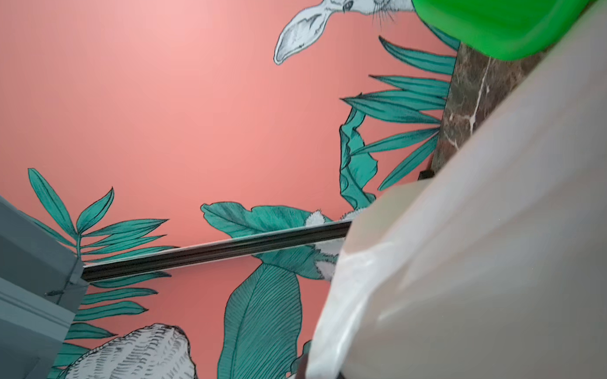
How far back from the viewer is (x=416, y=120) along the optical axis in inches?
22.60

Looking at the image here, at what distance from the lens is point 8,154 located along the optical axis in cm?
61.1

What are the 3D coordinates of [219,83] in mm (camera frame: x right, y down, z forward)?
(-143, -170, 513)

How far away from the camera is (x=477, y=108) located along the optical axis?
0.41 metres

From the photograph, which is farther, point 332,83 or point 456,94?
point 332,83

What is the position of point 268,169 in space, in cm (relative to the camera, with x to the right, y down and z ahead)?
(-7.4, -4.2, 66.1)

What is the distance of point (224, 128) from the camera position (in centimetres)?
58.2

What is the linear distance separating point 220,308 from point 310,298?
8.98 inches

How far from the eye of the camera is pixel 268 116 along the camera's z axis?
22.18 inches

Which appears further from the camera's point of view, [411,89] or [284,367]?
[284,367]

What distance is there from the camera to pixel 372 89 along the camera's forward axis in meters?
0.53

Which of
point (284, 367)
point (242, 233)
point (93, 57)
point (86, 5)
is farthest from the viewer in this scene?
point (242, 233)

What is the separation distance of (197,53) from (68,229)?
609mm

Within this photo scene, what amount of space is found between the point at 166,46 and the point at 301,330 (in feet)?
1.94

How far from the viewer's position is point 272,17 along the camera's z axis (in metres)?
0.44

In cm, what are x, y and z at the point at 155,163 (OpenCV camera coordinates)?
(-31.1, -5.2, 64.2)

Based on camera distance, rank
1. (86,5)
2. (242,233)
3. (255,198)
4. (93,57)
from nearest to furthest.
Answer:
(86,5), (93,57), (255,198), (242,233)

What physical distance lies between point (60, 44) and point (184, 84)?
0.571ft

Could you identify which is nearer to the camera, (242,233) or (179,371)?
(179,371)

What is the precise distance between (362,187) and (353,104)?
0.747 feet

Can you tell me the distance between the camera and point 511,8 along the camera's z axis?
0.23 meters

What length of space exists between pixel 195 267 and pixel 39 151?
42.2cm

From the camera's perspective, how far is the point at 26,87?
512 millimetres
